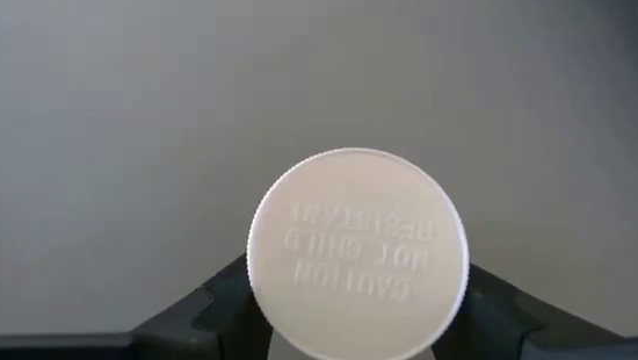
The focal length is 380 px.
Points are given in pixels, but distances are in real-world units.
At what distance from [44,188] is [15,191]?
0.013 m

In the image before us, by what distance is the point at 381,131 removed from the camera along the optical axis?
149 mm

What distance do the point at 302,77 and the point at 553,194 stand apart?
0.107m

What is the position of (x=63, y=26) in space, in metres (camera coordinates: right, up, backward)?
(-0.114, 0.069, -0.166)

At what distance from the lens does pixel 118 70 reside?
0.161 metres

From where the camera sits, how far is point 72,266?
0.486 ft

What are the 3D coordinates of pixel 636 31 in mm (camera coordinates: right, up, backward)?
(125, 58, -150)

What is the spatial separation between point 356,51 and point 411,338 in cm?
11.8

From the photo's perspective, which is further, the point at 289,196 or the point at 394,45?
the point at 394,45

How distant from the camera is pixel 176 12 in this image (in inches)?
6.43

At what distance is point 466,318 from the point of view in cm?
7.4

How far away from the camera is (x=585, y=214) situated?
0.456 feet

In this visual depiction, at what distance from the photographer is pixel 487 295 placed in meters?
0.071

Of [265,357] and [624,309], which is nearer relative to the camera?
[265,357]

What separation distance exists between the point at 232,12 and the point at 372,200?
12.2 cm

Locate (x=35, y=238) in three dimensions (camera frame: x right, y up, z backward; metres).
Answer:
(-0.117, -0.024, -0.151)

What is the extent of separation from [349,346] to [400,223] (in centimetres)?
2.6

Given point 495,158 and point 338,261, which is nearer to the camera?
point 338,261

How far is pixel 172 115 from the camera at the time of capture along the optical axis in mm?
155

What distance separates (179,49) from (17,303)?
123 millimetres

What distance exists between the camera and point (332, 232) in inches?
3.05
